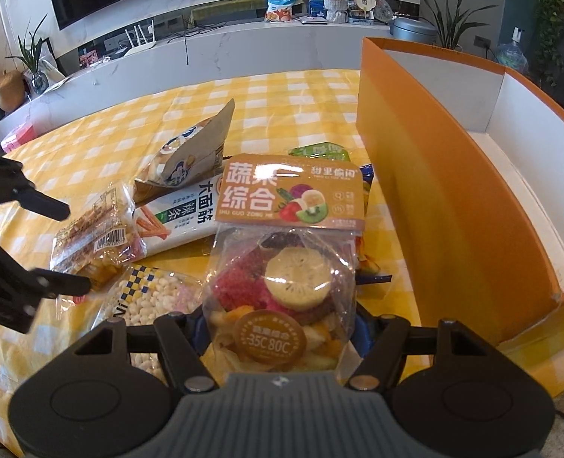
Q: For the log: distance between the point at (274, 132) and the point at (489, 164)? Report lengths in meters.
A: ~0.258 meters
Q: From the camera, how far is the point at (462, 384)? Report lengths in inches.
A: ~1.9 inches
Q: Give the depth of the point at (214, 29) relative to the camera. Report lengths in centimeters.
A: ~132.1 centimeters
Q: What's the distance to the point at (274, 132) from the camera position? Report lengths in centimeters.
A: ~31.8 centimeters
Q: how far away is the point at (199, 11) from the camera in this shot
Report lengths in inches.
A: ~51.0 inches
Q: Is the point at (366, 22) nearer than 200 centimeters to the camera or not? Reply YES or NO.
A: YES
